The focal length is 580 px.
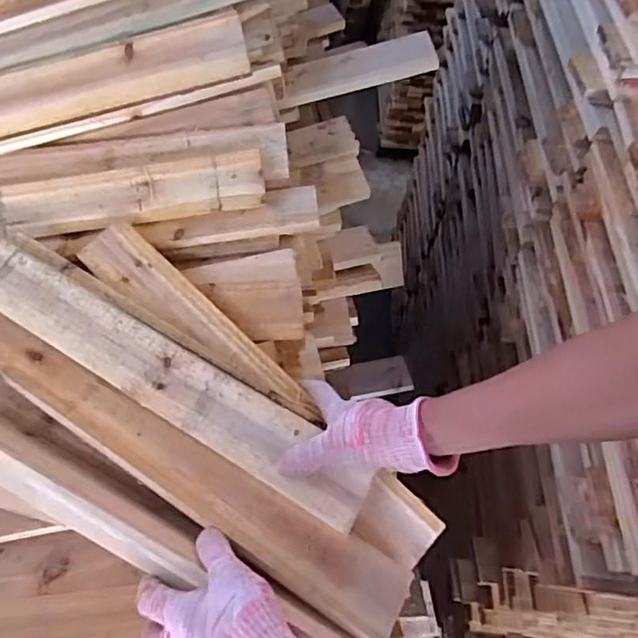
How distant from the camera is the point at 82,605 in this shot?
0.58 m

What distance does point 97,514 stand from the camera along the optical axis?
0.51 meters

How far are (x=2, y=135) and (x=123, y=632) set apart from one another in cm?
57.5

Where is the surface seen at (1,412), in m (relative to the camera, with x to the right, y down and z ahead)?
(-0.342, 0.100, 0.599)

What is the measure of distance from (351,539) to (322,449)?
85 mm

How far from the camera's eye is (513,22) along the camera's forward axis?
1079mm

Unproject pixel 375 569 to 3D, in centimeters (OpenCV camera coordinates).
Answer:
(4.7, 21.8, 53.8)

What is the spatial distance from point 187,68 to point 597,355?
532 mm

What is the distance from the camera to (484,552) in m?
1.04

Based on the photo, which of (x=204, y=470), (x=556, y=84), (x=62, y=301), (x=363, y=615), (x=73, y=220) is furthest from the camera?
(x=556, y=84)

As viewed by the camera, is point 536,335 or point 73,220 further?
point 536,335

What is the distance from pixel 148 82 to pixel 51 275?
25.9cm

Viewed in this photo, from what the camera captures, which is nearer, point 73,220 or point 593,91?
point 73,220

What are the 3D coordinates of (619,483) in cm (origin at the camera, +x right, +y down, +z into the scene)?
(32.9, 17.9, 69.8)

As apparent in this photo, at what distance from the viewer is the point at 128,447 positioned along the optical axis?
565mm

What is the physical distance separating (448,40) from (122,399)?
1432 mm

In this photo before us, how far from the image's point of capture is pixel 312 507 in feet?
1.81

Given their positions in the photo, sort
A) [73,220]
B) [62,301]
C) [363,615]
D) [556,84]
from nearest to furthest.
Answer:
[363,615] < [62,301] < [73,220] < [556,84]

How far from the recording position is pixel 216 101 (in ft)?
2.33

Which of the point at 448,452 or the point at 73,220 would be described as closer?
the point at 448,452

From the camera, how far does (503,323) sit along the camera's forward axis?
1001mm

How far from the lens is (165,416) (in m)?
0.58

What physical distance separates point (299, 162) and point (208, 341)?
0.32 meters
